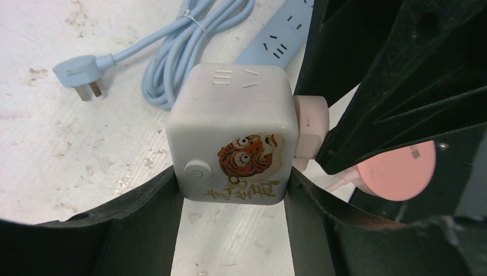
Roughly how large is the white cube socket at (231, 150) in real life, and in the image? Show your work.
Actual size ≈ 7.2 cm
Edges: (229, 202), (235, 64)
Size in the image = sqrt((235 - 229)^2 + (202 - 64)^2) = 138 px
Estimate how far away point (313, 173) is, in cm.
28.4
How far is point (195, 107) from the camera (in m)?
0.104
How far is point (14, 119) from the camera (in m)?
0.232
